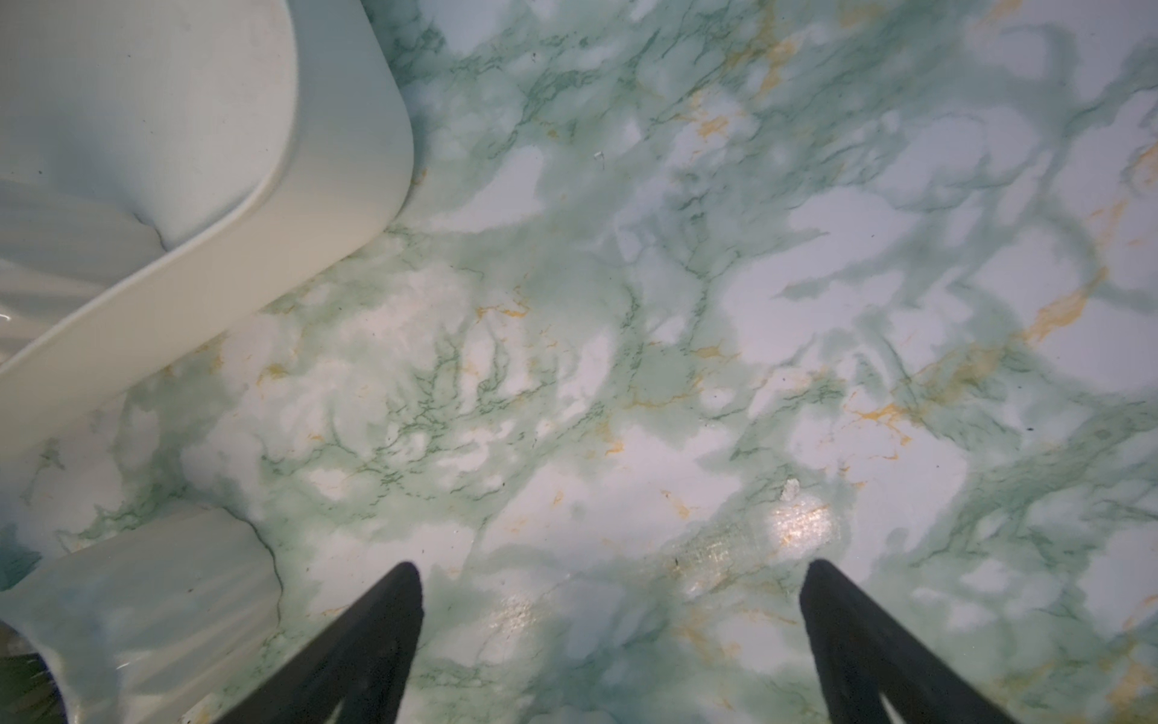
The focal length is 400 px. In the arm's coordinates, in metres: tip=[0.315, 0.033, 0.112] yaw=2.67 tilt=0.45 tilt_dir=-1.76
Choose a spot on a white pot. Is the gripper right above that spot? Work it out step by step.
White pot: pixel (146, 614)
Spot straight below the gripper: (631, 459)
Error right in the picture ≈ -0.214 m
Error up in the picture ≈ -0.063 m
Picture right, in the arm's axes = (cos(yaw), sin(yaw)) = (cos(2.67), sin(2.67)) = (-0.891, 0.454)
Picture up, in the arm's axes = (-sin(yaw), cos(yaw)) = (-0.454, -0.891)
Move = error right * picture right + error up * picture up = -0.214 * (-0.891, 0.454) + (-0.063) * (-0.454, -0.891) = (0.219, -0.041) m
Target = tip + move = (0.315, 0.033) + (0.219, -0.041) = (0.534, -0.008) m
Distance to move = sqrt(0.219^2 + (-0.041)^2) = 0.223 m
Lined up (within 0.02 m)? 0.223 >= 0.02, so no
